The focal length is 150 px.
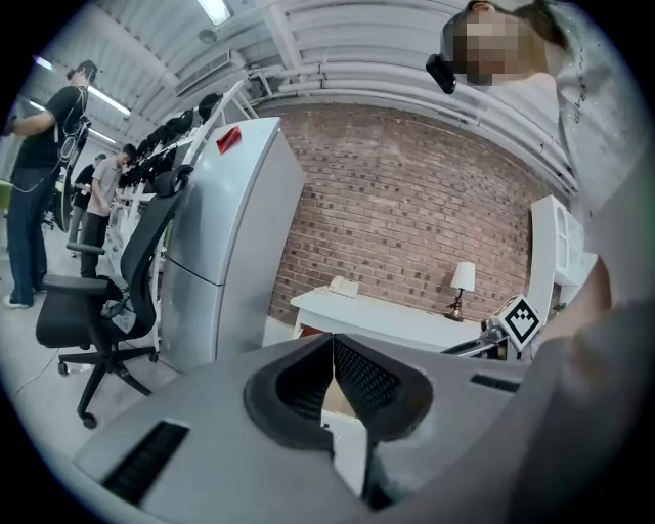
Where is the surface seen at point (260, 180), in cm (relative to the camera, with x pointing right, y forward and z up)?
(-33.3, 65.1, 37.7)

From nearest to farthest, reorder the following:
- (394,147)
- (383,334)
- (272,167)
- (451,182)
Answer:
(383,334)
(272,167)
(451,182)
(394,147)

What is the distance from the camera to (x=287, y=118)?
50.19 inches

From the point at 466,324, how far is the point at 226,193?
4.895ft

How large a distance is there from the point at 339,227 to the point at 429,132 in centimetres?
125.2

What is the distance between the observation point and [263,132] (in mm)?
582

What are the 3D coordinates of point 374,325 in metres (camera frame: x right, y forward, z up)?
(0.140, 0.465, -0.212)

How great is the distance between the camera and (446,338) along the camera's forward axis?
0.474 meters

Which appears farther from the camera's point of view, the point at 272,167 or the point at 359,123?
the point at 359,123

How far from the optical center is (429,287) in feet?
3.183

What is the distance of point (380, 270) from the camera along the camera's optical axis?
1.036m

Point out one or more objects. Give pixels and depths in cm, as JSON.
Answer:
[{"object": "red sticker", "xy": [227, 139], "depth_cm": 58.7}]

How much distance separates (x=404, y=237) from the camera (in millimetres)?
1021

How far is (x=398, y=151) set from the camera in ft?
3.485

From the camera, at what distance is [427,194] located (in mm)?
1007

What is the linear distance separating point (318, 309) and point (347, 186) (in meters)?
0.964

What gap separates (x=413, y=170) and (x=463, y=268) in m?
0.817

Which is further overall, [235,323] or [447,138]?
[447,138]
